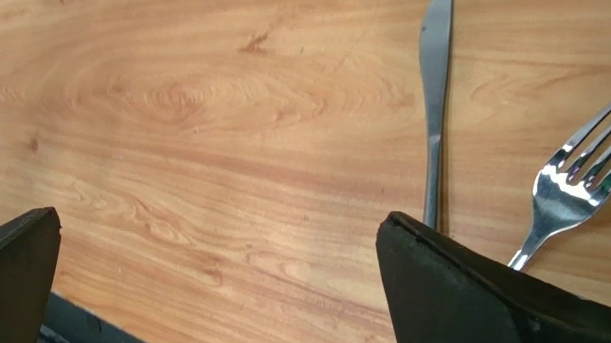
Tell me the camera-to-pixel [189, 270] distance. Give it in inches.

Around 13.3 inches.

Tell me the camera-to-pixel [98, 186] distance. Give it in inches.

Around 15.8 inches.

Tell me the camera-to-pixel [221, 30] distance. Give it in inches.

Around 13.8 inches.

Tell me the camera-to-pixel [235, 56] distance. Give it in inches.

Around 13.4 inches.

